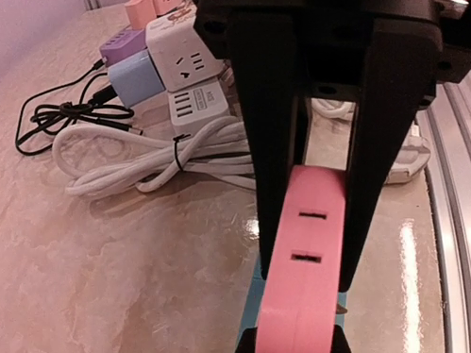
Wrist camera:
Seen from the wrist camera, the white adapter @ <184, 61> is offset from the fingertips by 86mm to the left.
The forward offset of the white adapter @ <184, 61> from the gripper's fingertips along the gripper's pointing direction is 219mm.
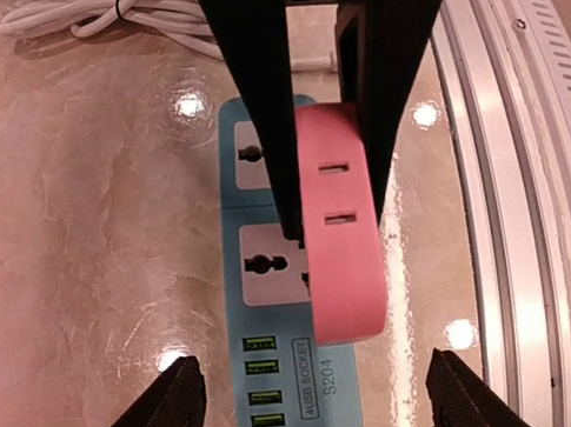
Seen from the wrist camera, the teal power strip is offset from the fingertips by 7mm to the left.
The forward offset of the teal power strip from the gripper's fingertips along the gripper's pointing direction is 30mm.
